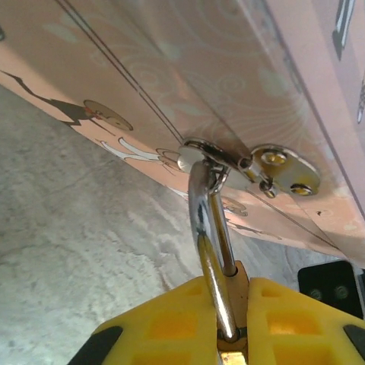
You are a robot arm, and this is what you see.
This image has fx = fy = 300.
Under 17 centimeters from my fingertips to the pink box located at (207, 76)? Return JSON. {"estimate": true}
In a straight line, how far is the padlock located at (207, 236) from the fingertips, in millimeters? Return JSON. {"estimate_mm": 38}
